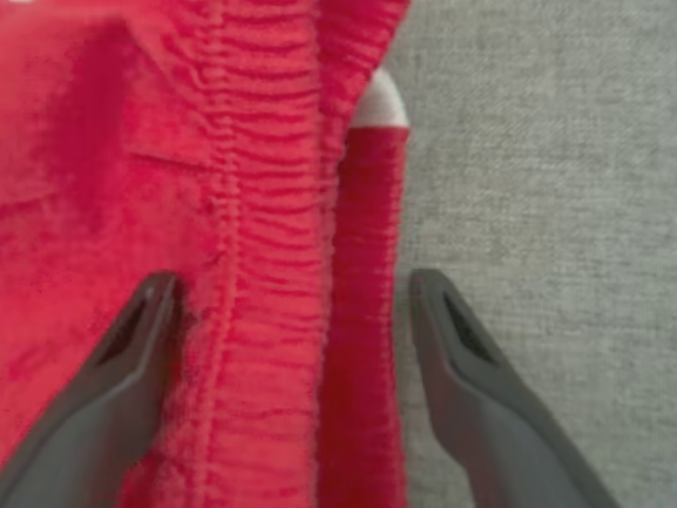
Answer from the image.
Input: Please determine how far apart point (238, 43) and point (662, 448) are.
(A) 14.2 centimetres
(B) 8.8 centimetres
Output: B
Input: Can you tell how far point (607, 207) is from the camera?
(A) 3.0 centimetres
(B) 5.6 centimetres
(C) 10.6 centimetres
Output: C
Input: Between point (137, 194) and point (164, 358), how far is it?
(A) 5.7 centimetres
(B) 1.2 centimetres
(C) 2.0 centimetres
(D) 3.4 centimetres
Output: D
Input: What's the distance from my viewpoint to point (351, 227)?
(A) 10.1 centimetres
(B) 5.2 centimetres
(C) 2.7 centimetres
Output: A
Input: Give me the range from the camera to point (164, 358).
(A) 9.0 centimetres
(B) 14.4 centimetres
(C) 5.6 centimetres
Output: A
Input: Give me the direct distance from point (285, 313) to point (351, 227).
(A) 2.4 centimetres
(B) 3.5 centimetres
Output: A
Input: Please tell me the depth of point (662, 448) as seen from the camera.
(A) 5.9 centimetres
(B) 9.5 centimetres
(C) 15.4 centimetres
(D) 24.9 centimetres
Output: B
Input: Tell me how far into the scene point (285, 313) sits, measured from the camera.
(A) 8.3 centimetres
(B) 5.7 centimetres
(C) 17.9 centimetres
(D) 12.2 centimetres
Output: A
